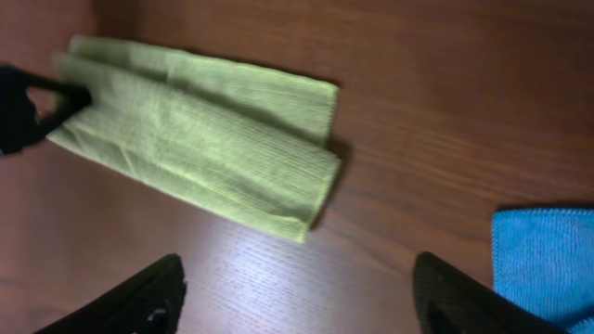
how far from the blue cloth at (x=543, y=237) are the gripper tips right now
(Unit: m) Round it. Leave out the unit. 0.19
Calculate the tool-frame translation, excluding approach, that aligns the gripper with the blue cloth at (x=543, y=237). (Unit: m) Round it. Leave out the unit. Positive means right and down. (0.16, 0.05)
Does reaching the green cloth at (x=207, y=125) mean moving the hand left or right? left
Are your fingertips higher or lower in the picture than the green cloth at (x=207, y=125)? lower
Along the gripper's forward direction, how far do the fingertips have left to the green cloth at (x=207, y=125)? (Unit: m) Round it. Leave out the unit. 0.19
